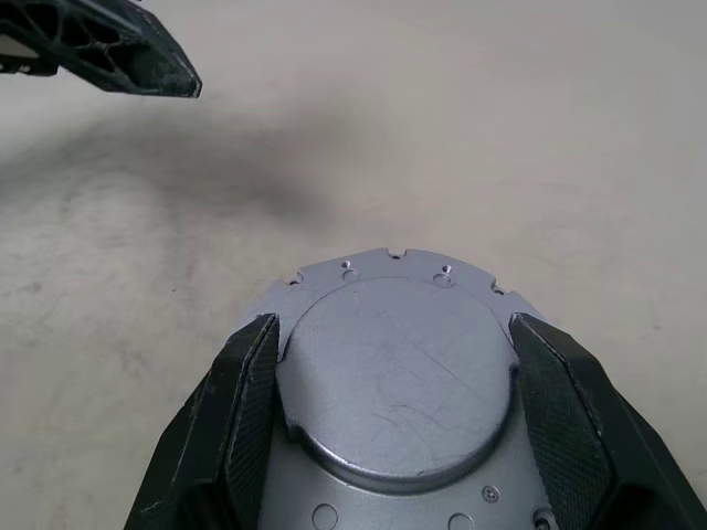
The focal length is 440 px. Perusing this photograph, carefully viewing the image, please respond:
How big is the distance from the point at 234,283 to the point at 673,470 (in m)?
0.140

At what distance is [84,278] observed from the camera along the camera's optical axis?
0.175 meters

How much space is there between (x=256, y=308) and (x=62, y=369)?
8.1 centimetres

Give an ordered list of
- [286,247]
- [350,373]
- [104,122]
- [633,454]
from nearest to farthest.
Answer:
[633,454]
[350,373]
[286,247]
[104,122]

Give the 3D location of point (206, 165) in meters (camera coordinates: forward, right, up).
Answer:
(0.219, -0.071, 0.050)

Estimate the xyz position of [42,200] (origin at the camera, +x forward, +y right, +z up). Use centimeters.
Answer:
(21.2, -15.0, 3.1)

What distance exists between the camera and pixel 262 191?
20.2 cm

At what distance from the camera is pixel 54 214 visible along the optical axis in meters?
0.204

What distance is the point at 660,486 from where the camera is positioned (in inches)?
2.37

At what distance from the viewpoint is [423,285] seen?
0.374 ft

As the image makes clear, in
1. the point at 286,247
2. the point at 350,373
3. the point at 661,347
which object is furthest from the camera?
the point at 286,247

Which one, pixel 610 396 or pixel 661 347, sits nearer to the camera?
pixel 610 396

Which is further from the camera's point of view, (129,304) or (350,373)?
(129,304)

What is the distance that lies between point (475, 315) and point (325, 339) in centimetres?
3.7

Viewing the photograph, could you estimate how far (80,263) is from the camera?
18.1cm

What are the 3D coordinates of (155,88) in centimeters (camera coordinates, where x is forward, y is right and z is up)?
(15.9, -7.1, 6.5)

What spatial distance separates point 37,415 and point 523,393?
142mm

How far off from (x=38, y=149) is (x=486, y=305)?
257 mm

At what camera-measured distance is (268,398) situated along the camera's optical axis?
91 mm

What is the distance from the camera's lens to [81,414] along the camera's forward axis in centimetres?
13.4

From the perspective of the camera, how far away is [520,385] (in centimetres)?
9.5

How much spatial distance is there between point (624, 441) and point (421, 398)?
3.6 centimetres

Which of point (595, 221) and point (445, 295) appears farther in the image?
point (595, 221)
